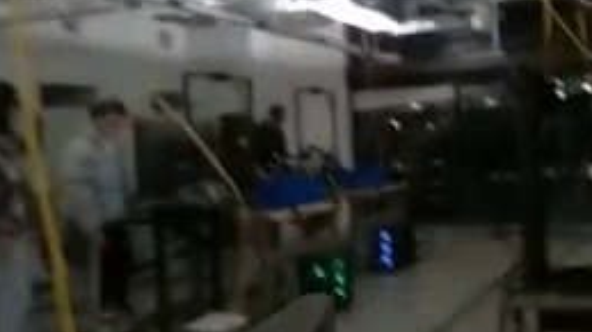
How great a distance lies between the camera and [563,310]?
118.9 cm

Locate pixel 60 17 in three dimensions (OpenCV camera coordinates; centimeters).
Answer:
(-166.1, -107.1, 572.2)

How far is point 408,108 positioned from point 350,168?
62.2 cm

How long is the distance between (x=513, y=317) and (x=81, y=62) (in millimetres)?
4902

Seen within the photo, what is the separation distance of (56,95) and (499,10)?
3266 millimetres

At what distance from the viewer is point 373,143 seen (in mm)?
5577

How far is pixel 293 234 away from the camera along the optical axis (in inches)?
204.65

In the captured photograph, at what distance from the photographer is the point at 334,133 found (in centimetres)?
558.8

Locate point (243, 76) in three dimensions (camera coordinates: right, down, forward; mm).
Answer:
(-364, -664, 5696)

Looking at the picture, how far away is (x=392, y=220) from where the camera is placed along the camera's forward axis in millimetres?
5775

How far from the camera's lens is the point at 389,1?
550.9 cm

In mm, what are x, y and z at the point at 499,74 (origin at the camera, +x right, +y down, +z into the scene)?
(1529, -688, 5400)

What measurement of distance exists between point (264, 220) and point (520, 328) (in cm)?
363.6

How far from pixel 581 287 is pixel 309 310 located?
1225mm

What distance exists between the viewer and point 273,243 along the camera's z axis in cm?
500.2

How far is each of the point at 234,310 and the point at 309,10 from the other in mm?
2290

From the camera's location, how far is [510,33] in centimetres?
532.8

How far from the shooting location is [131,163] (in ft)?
15.215
